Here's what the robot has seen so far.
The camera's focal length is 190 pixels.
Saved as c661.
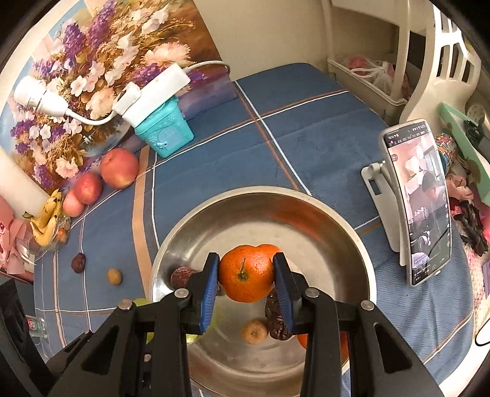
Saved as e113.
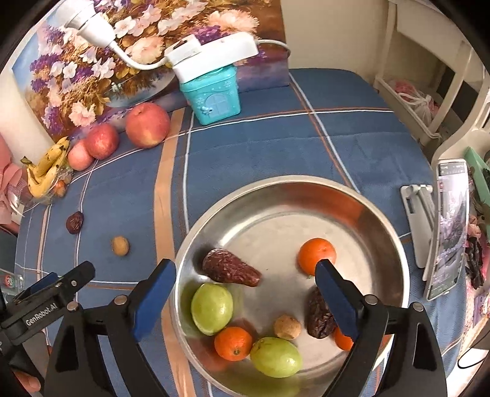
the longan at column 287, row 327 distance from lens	5.5 in
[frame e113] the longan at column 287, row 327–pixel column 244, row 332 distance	1.5 in
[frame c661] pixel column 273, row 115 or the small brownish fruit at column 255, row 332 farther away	pixel column 273, row 115
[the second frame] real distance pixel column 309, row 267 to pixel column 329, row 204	2.8 in
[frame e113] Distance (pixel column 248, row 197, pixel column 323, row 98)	9.7 in
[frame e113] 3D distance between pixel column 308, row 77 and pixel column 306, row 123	6.2 in
